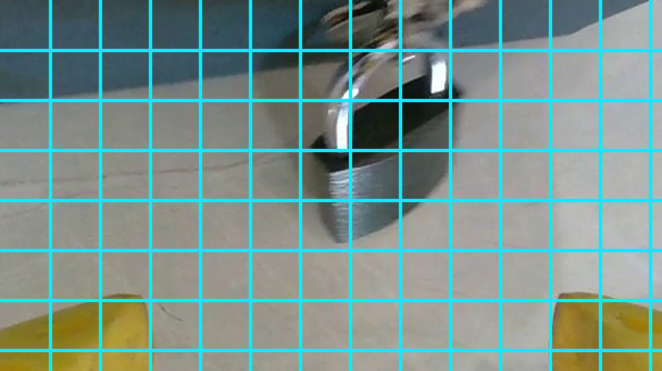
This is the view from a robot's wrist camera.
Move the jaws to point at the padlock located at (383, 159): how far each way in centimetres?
0.6 cm to the right; 1.4 cm up
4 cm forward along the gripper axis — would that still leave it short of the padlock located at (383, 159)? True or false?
false
